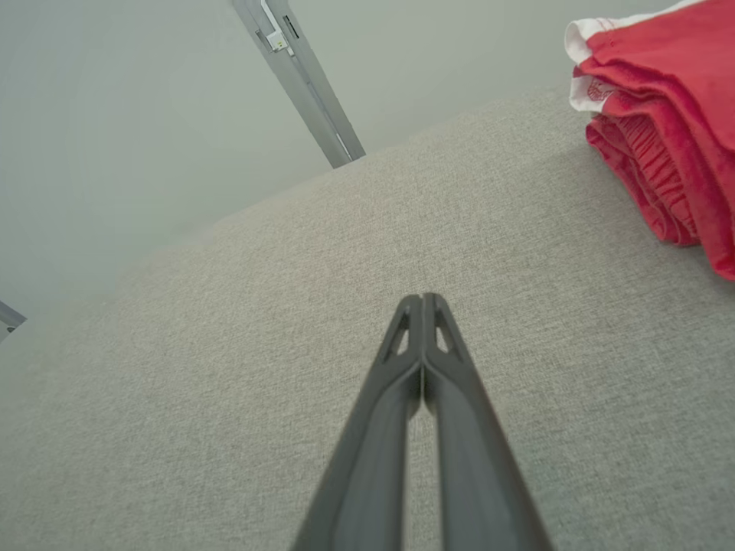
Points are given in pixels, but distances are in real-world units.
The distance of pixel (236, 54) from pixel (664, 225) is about 62 cm.
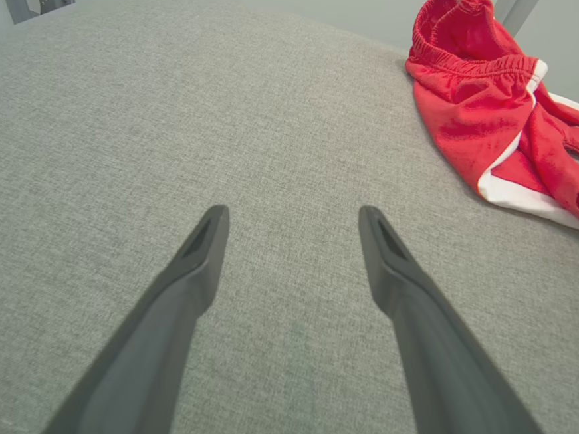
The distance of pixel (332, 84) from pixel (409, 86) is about 8 cm.
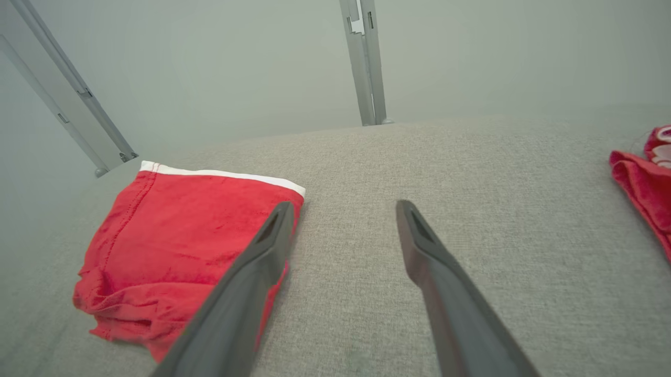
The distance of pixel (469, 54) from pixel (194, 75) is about 70 cm.
